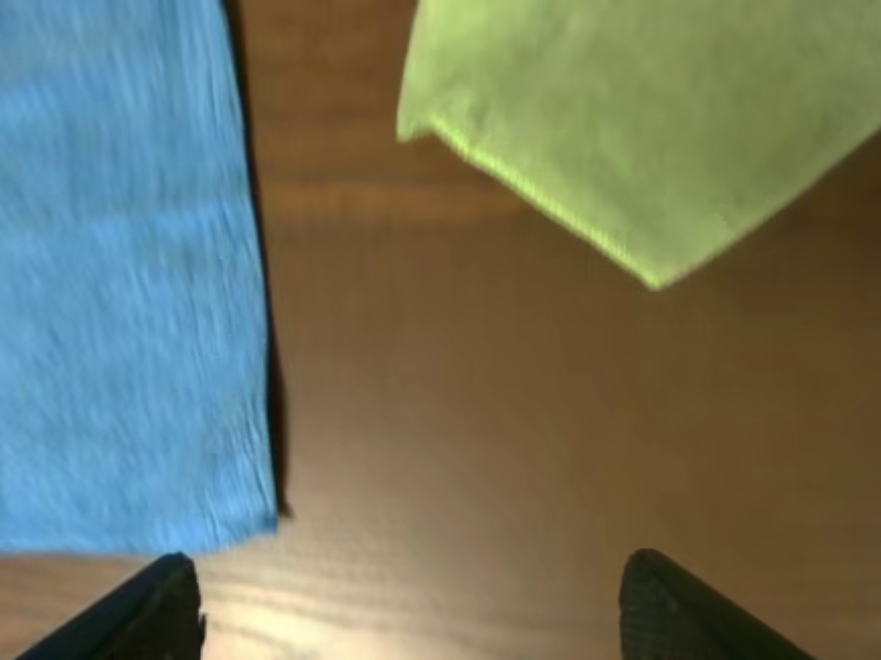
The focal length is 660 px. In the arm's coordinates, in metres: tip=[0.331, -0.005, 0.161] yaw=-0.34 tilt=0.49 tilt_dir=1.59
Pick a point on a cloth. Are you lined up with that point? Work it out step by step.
Cloth: at (13, 306)
Going straight down, the gripper lands at: (484, 461)
Offset right in the image ≈ -0.221 m
Offset up in the image ≈ 0.066 m
Image right, in the arm's axes = (cos(yaw), sin(yaw)) = (cos(-0.34), sin(-0.34)) = (0.943, -0.333)
Image up, in the arm's axes = (-sin(yaw), cos(yaw)) = (0.333, 0.943)
Move = offset right * image right + offset up * image up = -0.221 * (0.943, -0.333) + 0.066 * (0.333, 0.943) = (-0.186, 0.136) m
Target = tip + move = (0.331, -0.005) + (-0.186, 0.136) = (0.145, 0.131) m
Length of the move = sqrt((-0.186)^2 + 0.136^2) = 0.230 m
Lined up (within 0.02 m)? 0.230 >= 0.02, so no
